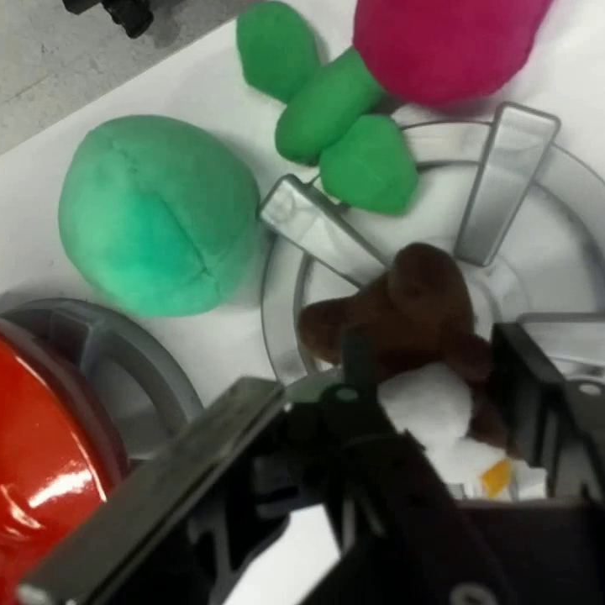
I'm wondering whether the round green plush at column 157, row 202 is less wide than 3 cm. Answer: Nope.
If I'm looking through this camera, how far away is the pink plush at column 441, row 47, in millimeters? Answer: The pink plush at column 441, row 47 sits about 169 mm away.
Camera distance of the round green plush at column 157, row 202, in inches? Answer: Estimated at 7.0 in.
